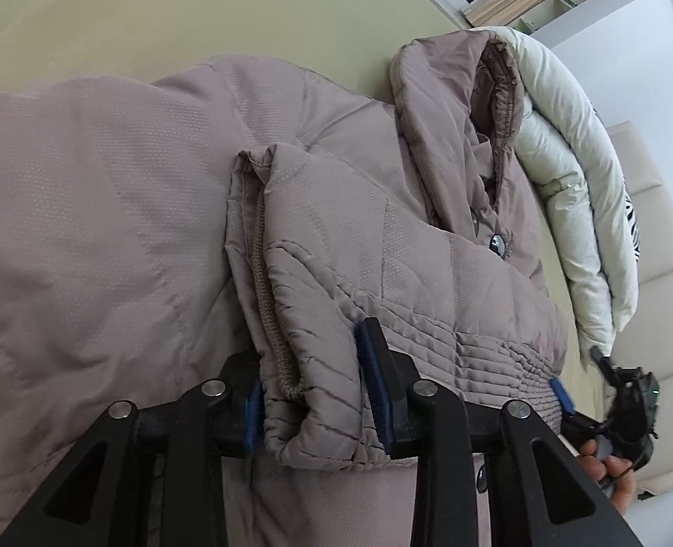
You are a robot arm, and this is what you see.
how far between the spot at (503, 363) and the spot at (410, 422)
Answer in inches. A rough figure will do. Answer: 6 inches
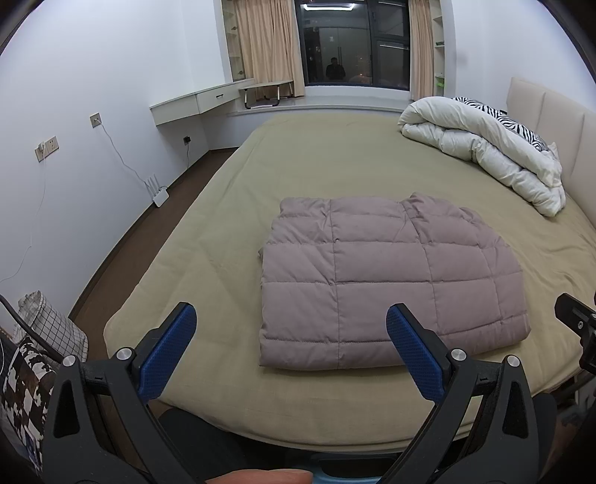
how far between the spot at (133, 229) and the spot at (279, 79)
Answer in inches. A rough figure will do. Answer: 96 inches
